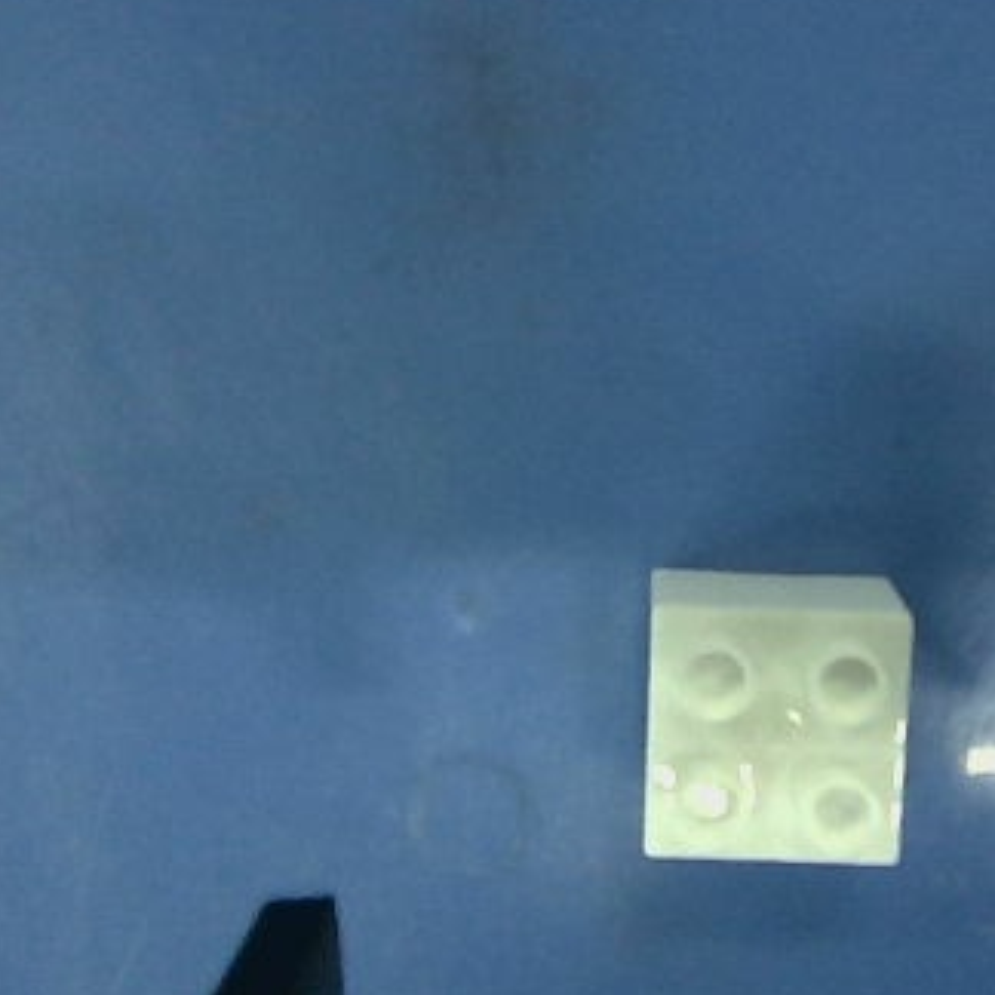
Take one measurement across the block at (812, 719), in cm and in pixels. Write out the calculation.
Physical span ≈ 3.5 cm
Edge pixels: (650, 713), (905, 723)
Apparent span = √((905 - 650)² + (723 - 713)²) = 255 px
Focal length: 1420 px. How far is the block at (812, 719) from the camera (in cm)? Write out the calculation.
Distance = focal length × physical span / apparent span = 1420 × 3.5 / 255 = 19.5 cm
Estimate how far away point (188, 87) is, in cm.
21.7
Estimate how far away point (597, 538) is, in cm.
22.8
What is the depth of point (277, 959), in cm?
13.1
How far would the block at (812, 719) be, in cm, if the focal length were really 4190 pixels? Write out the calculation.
Distance = focal length × physical span / apparent span = 4190 × 3.5 / 255 = 57.5 cm
